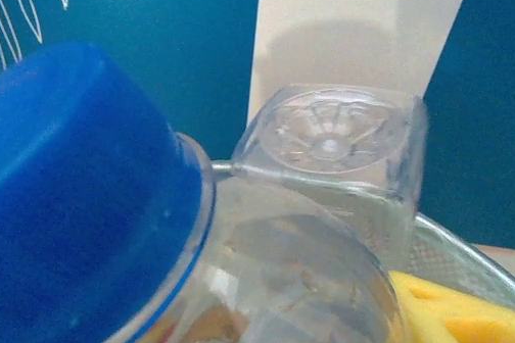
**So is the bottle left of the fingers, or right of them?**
Left.

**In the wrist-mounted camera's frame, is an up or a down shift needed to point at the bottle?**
Up.

